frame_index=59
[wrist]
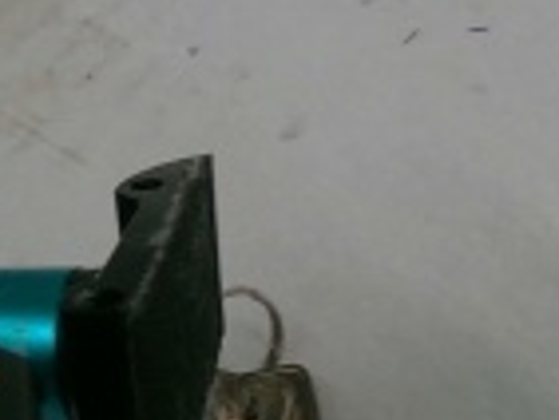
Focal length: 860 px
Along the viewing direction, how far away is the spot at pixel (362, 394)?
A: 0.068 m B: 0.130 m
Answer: B
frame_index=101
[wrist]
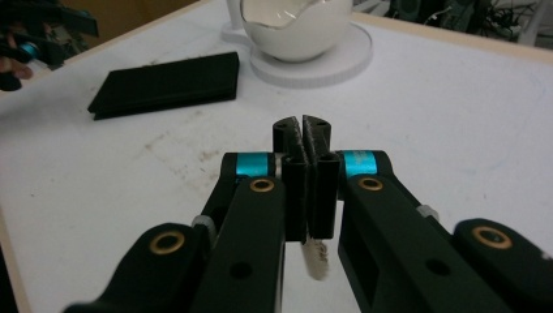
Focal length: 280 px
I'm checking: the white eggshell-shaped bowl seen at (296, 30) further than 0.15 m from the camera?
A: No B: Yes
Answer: B
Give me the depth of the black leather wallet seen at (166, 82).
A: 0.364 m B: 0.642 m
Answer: A
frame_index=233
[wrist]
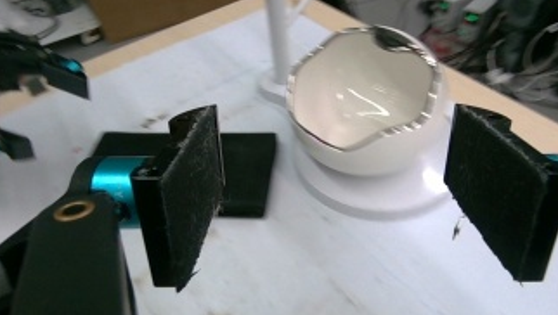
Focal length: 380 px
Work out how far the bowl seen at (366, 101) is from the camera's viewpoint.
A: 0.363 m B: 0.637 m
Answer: A
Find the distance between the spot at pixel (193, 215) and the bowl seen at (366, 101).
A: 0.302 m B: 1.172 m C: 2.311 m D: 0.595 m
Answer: A
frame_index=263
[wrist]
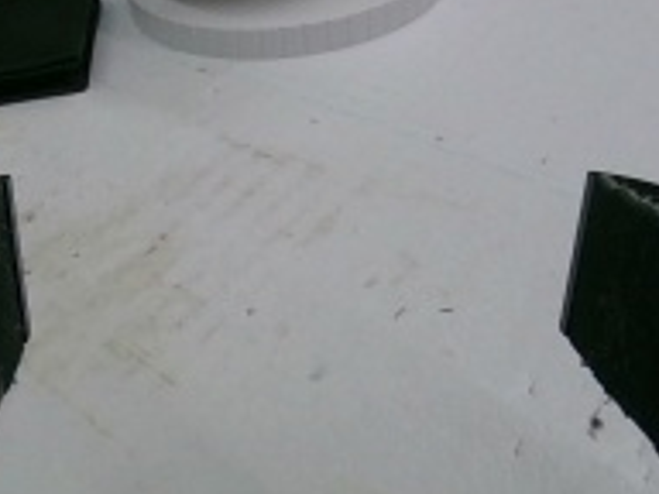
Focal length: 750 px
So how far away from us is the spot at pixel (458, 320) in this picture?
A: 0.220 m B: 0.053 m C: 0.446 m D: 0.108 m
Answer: A
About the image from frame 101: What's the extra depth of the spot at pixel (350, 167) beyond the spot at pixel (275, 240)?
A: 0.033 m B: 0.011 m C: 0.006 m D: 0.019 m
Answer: A
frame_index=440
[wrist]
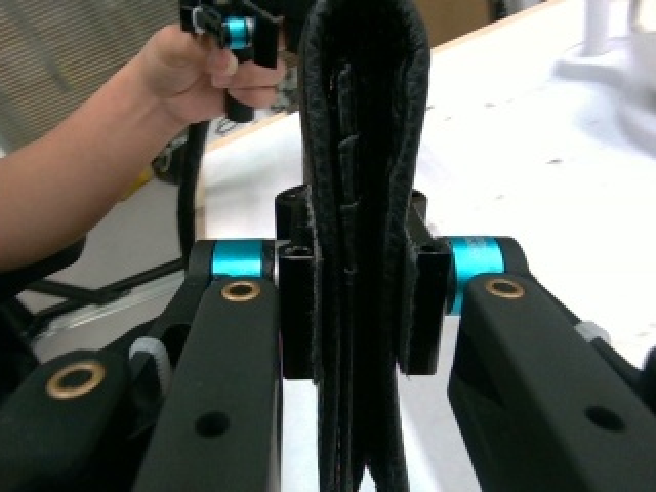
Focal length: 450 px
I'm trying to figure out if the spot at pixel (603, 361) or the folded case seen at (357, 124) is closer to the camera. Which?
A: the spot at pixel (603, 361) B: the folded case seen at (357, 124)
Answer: A
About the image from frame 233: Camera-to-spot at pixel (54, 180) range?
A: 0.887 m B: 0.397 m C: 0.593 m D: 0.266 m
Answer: B
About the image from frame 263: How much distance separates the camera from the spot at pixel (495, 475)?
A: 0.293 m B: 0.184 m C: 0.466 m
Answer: B
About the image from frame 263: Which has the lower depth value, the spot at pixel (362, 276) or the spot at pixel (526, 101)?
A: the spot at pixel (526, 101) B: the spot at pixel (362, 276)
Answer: B
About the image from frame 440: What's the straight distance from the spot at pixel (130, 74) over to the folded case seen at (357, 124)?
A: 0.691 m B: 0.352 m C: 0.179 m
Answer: B
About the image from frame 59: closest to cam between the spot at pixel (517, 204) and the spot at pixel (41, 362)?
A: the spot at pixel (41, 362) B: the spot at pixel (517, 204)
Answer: A
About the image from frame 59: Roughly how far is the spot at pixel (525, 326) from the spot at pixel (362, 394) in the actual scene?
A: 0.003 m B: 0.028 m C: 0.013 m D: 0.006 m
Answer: B
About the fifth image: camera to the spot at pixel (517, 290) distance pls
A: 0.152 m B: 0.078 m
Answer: B
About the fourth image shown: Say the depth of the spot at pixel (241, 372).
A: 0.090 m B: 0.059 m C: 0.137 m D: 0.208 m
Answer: D
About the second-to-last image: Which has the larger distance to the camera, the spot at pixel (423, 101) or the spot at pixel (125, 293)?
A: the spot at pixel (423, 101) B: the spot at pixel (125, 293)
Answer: A
